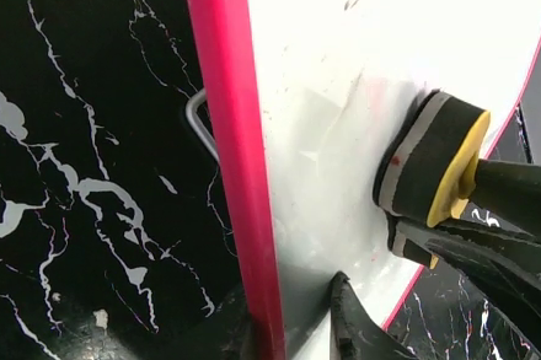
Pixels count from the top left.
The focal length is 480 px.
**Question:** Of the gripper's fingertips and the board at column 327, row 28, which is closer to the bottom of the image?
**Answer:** The gripper's fingertips are nearer the bottom of the image than the board at column 327, row 28.

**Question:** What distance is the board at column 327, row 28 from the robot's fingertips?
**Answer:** From the fingertips, the distance to the board at column 327, row 28 comes to 0.086m.

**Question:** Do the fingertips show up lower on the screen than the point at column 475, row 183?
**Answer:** Yes.

